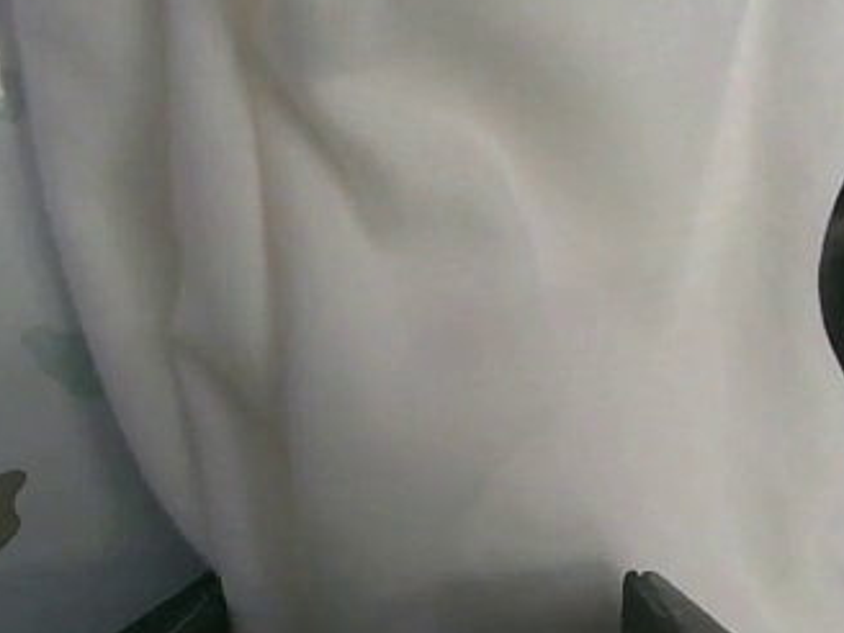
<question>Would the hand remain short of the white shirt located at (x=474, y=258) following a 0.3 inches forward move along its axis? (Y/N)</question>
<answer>Y</answer>
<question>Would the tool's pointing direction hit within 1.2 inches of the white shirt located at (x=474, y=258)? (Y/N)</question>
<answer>N</answer>
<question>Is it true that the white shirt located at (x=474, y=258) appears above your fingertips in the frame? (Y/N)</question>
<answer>Y</answer>
